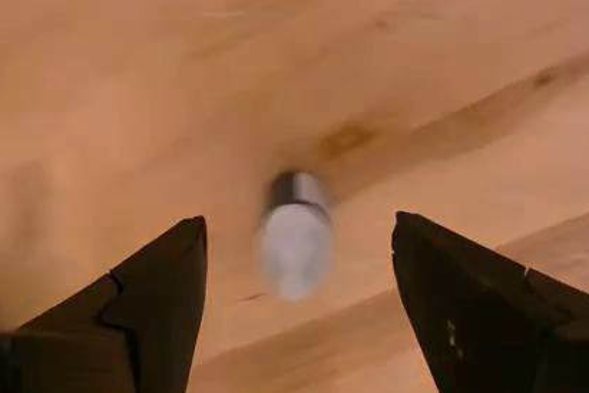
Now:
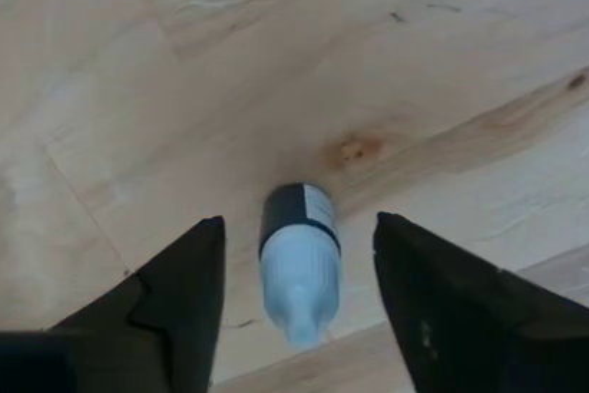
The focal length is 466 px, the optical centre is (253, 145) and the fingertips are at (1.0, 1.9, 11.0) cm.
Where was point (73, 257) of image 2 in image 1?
[103, 236]
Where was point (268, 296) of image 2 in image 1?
[269, 272]
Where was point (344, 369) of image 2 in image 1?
[347, 337]
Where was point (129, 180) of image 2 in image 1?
[149, 169]
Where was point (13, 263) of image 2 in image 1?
[51, 242]
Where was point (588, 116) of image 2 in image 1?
[557, 110]
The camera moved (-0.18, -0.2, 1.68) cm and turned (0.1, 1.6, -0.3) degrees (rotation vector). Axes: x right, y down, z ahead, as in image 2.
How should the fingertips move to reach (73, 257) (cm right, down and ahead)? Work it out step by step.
Same point in image 1: (103, 236)
Lens distortion: small
Without the rotation = (103, 236) rotated by (-0.1, -1.6, 0.3) degrees = (88, 237)
Shift in y = 237 - 257 = -20 px
Pixels from centre = 237 - 145 = 92 px
Depth = (focal length * move down - pixels from centre * move ahead) / shift = (466 * (-0.2) - 92 * 1.68) / (-20) = (-93.2 - 154.56) / (-20) = -247.76 / (-20) = 12.4 cm
Right of the camera = (x - centre x) * depth / focal length = (73 - 253) * 12.4 / 466 = -4.8 cm
Down from the camera = (y - centre y) * depth / focal length = (257 - 145) * 12.4 / 466 = 3.0 cm
Offset = (right, down, depth) - fingertips = (-4.8, 3.0, 12.4) - (1.0, 1.9, 11.0) = (-5.8, 1.1, 1.4) cm
Is that point where the fingertips would close? no
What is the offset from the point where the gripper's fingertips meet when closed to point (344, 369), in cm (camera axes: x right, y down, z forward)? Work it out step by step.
Same point in image 1: (347, 337)
Lens distortion: small
Without the rotation = (347, 337) rotated by (-0.1, -1.6, 0.3) degrees = (333, 337)
Shift in y = 337 - 369 = -32 px
Pixels from centre = 337 - 145 = 192 px
Depth = (focal length * move down - pixels from centre * move ahead) / shift = (466 * (-0.2) - 192 * 1.68) / (-32) = (-93.2 - 322.56) / (-32) = -415.76 / (-32) = 13.0 cm
Right of the camera = (x - centre x) * depth / focal length = (344 - 253) * 13.0 / 466 = 2.5 cm
Down from the camera = (y - centre y) * depth / focal length = (369 - 145) * 13.0 / 466 = 6.2 cm
Offset = (right, down, depth) - fingertips = (2.5, 6.2, 13.0) - (1.0, 1.9, 11.0) = (1.5, 4.3, 2.0) cm
Is that point where the fingertips would close? no
